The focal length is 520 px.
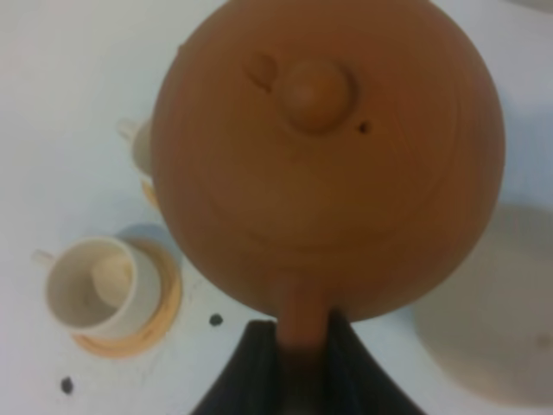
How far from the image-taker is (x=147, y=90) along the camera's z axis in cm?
36.5

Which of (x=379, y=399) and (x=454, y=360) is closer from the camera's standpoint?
(x=379, y=399)

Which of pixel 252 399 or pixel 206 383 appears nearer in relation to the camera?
pixel 252 399

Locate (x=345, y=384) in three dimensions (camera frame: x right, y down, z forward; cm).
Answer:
(1.2, 2.9, 8.8)

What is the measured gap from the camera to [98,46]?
382 mm

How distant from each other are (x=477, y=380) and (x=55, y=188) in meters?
0.28

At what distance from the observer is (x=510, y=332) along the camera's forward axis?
0.28 meters

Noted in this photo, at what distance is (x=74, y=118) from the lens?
364 millimetres

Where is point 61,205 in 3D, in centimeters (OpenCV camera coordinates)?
(-13.9, -0.3, 34.3)

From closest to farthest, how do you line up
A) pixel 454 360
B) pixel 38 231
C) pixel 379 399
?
pixel 379 399 → pixel 454 360 → pixel 38 231

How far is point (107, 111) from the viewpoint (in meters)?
0.36

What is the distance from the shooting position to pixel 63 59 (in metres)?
0.38

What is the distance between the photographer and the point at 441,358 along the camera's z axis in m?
0.28

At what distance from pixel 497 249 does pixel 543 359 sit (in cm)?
6.1

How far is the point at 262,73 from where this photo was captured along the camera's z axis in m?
0.14

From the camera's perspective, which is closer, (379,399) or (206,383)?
(379,399)

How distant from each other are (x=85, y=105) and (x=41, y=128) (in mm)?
34

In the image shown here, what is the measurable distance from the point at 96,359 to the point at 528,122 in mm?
293

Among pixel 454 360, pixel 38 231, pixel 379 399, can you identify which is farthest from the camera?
pixel 38 231

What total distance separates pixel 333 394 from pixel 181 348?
220 millimetres

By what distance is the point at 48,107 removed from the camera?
14.55 inches

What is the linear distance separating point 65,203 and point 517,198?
11.02 inches

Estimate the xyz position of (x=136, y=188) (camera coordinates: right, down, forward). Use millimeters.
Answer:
(-90, -14, 340)
